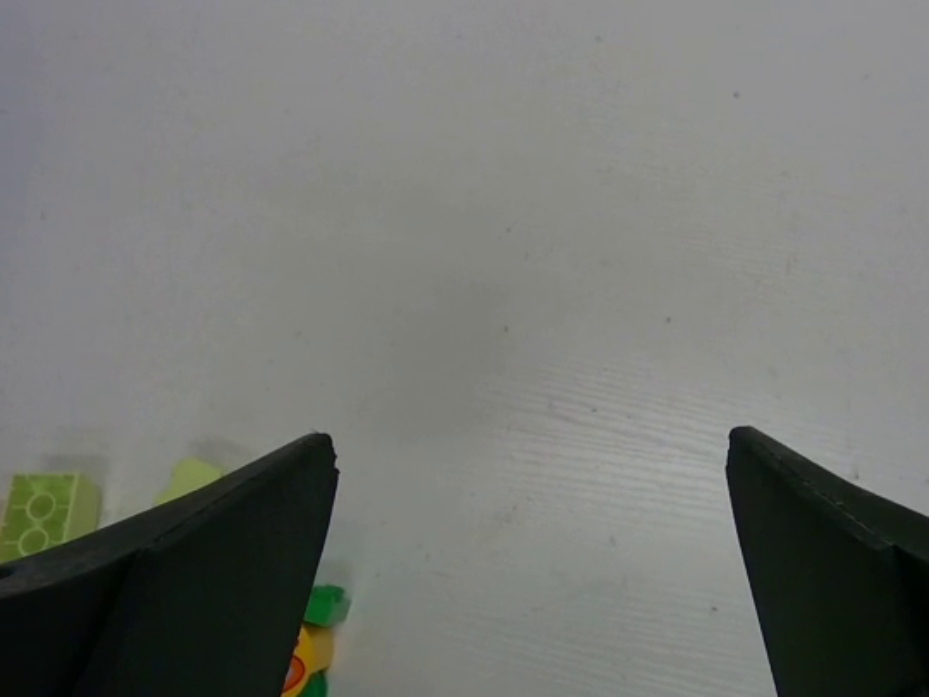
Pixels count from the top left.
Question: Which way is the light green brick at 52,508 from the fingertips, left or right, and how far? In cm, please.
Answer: 22.6 cm left

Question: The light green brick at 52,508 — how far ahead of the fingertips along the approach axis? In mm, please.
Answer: about 66 mm

